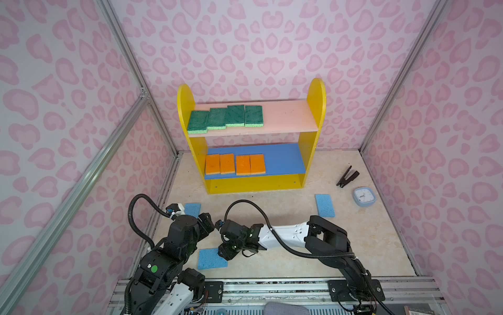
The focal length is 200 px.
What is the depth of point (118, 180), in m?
0.794
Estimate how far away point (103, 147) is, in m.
0.698
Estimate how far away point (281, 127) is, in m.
0.747
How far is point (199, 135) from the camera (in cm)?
72.3
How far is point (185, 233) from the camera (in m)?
0.504
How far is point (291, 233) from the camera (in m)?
0.547
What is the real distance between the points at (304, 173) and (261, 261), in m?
0.440
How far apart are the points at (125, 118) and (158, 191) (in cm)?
43.9
